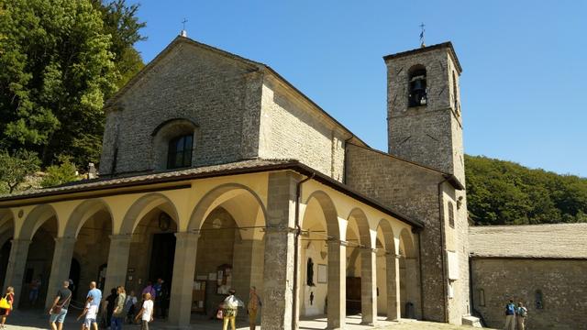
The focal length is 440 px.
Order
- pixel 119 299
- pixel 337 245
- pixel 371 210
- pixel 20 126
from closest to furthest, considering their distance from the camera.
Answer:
pixel 119 299, pixel 337 245, pixel 371 210, pixel 20 126

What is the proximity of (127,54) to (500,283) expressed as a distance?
2806 cm

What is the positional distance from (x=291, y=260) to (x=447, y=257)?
29.7 feet

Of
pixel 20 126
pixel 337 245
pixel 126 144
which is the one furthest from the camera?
pixel 20 126

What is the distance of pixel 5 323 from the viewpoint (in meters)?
10.3

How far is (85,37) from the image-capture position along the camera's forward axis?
26.3 m

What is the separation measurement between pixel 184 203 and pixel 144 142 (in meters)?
6.37

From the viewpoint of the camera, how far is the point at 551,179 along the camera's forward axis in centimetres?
4997

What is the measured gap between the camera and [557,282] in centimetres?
1770

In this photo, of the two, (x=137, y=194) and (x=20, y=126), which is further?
(x=20, y=126)

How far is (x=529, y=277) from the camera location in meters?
18.2

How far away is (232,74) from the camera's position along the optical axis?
14414 mm

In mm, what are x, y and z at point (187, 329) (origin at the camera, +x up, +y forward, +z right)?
(-3634, 9633, -2338)

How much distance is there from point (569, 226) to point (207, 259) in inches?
726

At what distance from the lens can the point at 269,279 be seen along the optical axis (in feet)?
29.3

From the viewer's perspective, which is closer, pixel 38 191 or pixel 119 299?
pixel 119 299

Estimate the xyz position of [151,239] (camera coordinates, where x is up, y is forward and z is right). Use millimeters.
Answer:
(-2446, 14281, -4638)

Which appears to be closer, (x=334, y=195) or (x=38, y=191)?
(x=334, y=195)

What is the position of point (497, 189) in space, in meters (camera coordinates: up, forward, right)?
(-2.58, 46.28, 21.64)

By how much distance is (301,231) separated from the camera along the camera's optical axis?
9297 mm

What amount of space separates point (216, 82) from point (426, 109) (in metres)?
10.9

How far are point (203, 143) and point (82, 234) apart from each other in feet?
18.0

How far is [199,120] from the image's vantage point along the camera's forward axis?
1467 cm
